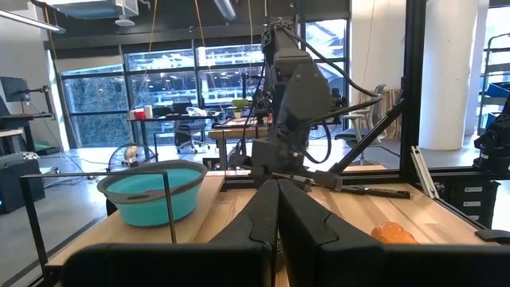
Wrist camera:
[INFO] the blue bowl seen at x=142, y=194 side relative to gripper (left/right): Left.
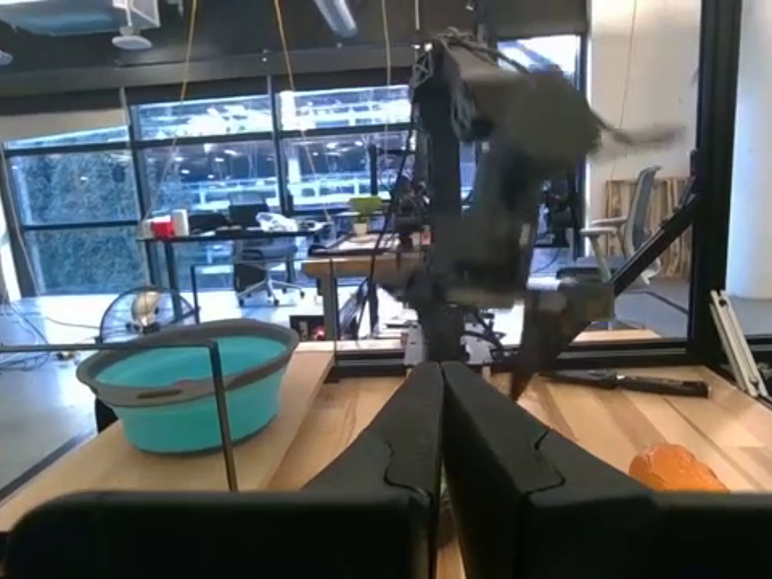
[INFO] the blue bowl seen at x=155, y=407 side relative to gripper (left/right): Left.
